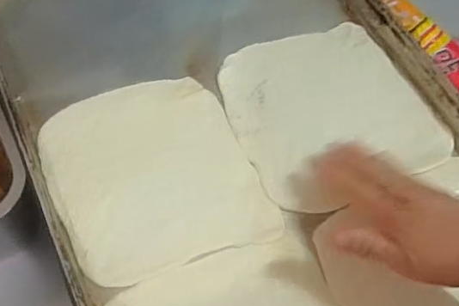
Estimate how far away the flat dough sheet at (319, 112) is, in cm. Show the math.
Endpoints: (244, 152), (409, 82)
True size ≈ 17.7 cm
Apparent size = √((409 - 244)² + (152 - 82)²) = 179 px
Focal length ≈ 500 px
Distance = focal length · true size / apparent size = 500 · 17.7 / 179 = 49.4 cm
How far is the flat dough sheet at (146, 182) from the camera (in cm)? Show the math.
Endpoints: (54, 208), (241, 146)
True size ≈ 18.4 cm
Apparent size = √((241 - 54)² + (208 - 146)²) = 197 px
Distance = focal length · true size / apparent size = 500 · 18.4 / 197 = 46.7 cm
